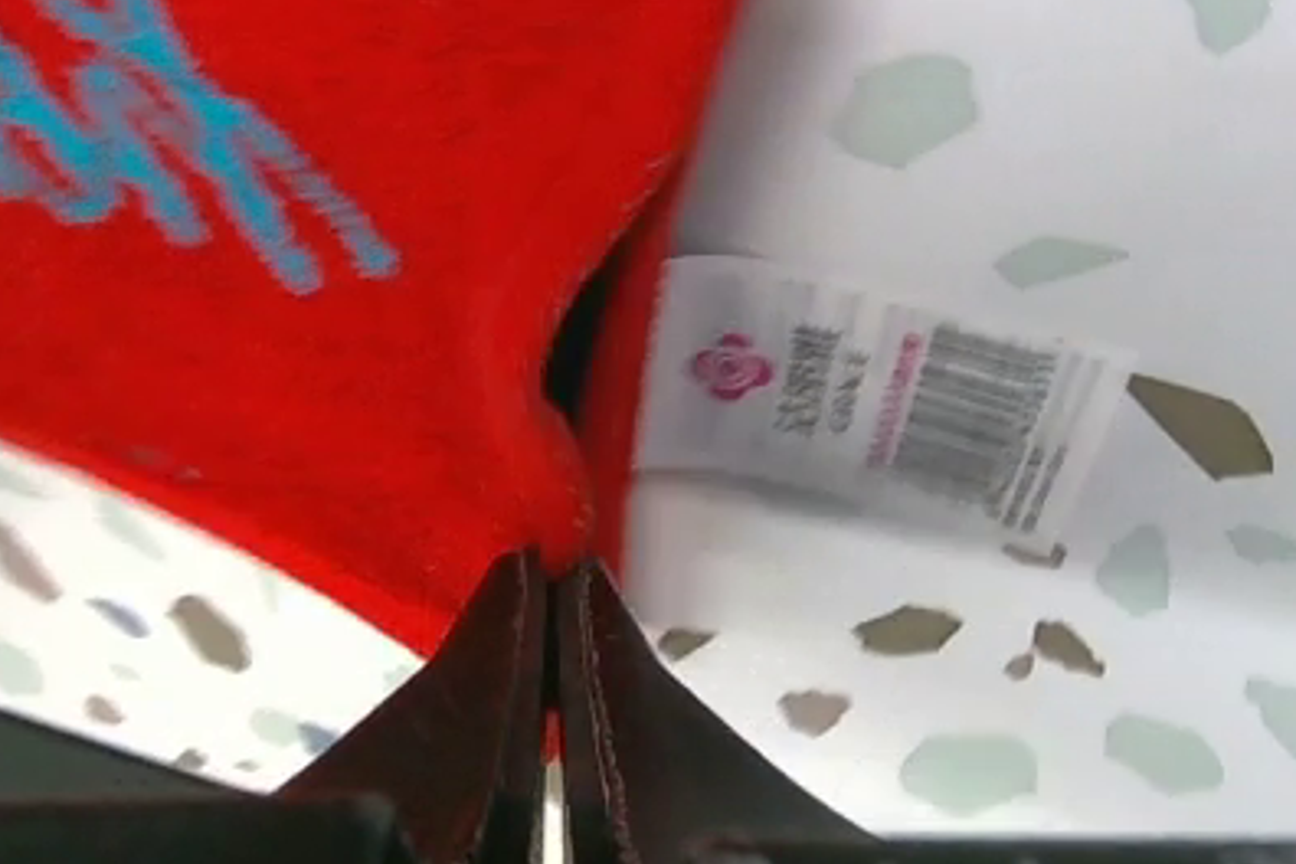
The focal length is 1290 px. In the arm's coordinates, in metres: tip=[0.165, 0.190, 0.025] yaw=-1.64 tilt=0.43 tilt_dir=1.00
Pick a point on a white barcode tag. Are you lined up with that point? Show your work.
White barcode tag: pixel (790, 378)
Going straight down, the gripper lands at: (602, 502)
Error right in the picture: about 0.021 m
Error up in the picture: about 0.020 m
Picture right, in the arm's axes = (cos(yaw), sin(yaw)) = (cos(-1.64), sin(-1.64)) = (-0.069, -0.998)
Picture up, in the arm's axes = (-sin(yaw), cos(yaw)) = (0.998, -0.069)
Move = error right * picture right + error up * picture up = 0.021 * (-0.069, -0.998) + 0.020 * (0.998, -0.069) = (0.019, -0.022) m
New position = tip + move = (0.165, 0.190) + (0.019, -0.022) = (0.184, 0.168) m
Distance to move = sqrt(0.019^2 + (-0.022)^2) = 0.029 m
Lined up (within 0.02 m)? 0.029 >= 0.02, so no
